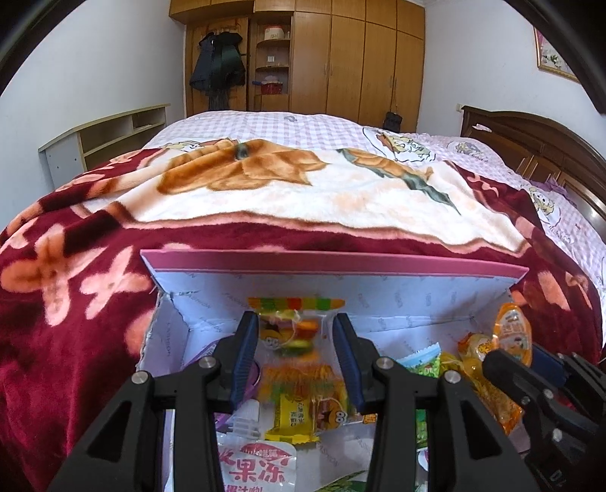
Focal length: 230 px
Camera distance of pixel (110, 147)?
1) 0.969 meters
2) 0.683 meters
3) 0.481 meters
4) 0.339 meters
1

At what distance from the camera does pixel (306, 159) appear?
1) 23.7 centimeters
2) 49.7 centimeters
2

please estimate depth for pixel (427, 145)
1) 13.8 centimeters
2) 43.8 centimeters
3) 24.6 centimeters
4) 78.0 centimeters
4

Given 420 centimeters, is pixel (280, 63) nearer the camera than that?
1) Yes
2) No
1

